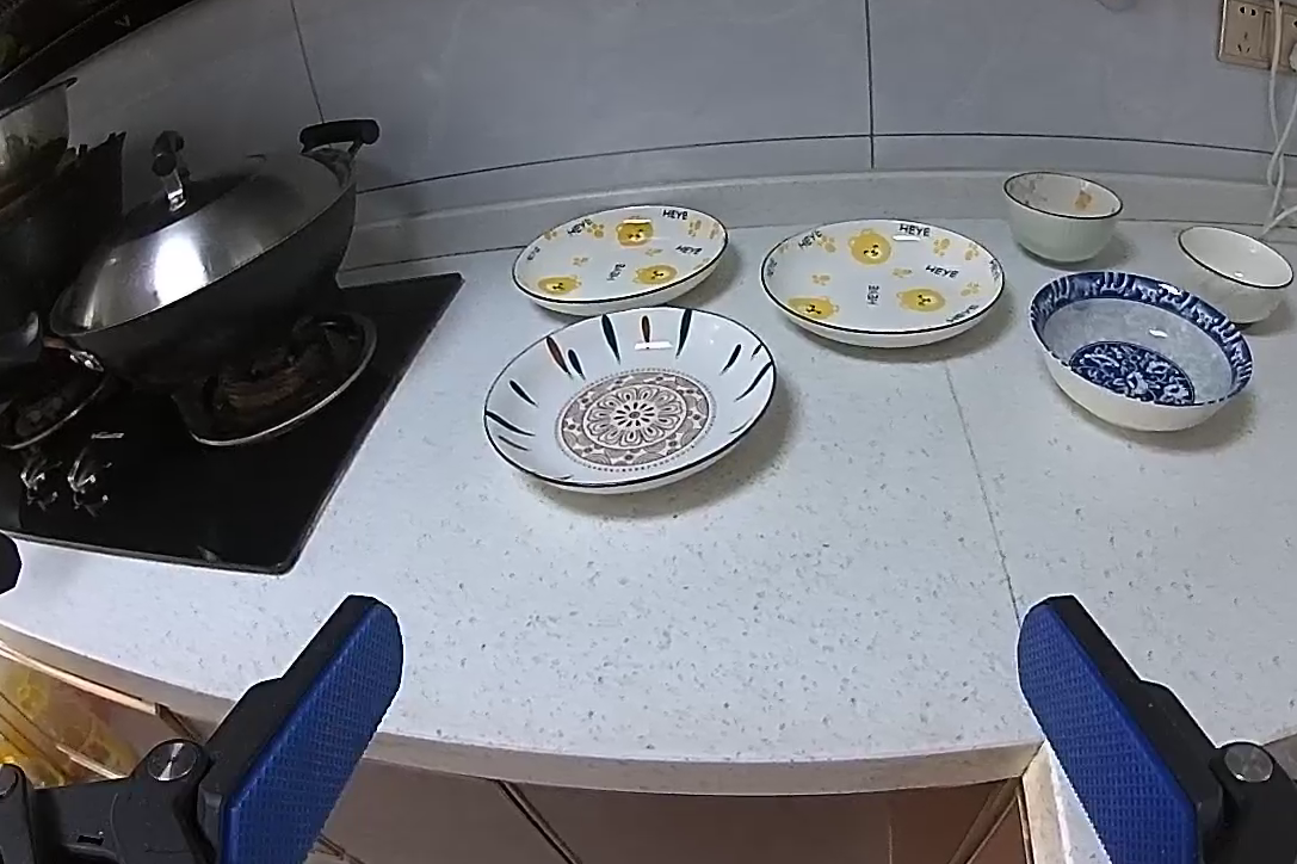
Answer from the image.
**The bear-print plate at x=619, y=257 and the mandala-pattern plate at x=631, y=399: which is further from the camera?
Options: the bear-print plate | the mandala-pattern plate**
the bear-print plate

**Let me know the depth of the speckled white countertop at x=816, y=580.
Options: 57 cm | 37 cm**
37 cm

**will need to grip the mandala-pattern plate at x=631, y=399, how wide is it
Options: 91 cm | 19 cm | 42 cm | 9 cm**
19 cm

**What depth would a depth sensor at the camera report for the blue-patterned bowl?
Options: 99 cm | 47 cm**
47 cm

